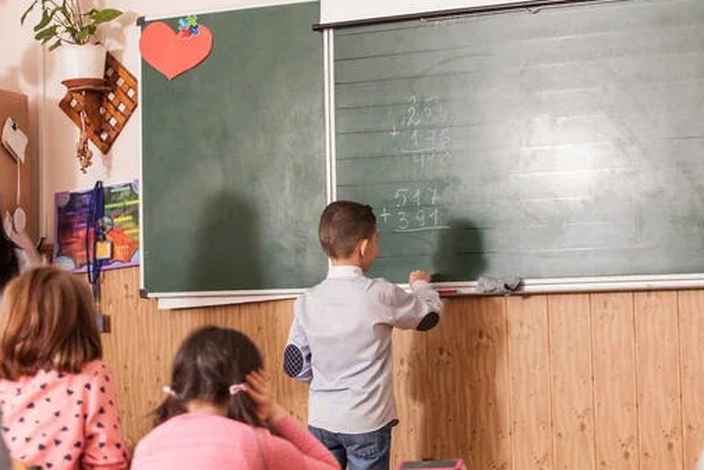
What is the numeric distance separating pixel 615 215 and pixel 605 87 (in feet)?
1.48

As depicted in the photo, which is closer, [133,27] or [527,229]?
[527,229]

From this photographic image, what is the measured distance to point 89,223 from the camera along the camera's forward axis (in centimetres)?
476

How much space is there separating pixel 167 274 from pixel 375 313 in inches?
51.0

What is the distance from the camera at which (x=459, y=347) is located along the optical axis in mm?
4036

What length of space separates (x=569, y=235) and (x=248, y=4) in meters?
1.59

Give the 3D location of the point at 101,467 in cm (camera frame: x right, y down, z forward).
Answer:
(-60, 56, 260)

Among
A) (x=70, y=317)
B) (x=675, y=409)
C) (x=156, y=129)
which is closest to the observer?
(x=70, y=317)

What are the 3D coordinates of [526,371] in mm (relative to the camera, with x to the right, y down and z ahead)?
(639, 501, 3949)

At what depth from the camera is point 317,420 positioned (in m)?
3.53

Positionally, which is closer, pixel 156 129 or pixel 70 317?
pixel 70 317

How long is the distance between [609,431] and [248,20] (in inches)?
83.1

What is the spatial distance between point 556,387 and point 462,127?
100 cm

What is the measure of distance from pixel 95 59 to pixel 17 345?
90.4 inches

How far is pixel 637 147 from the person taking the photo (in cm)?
374

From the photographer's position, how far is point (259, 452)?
7.51ft

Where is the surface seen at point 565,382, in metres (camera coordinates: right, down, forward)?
(0.77, 0.53, 3.90)

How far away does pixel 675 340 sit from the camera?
12.3ft

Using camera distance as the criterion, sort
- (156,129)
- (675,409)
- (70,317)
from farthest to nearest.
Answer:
1. (156,129)
2. (675,409)
3. (70,317)

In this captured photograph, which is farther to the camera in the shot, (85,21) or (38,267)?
(85,21)

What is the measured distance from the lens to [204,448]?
2254 mm

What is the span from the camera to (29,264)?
12.3 ft

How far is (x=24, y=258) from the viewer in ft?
12.4
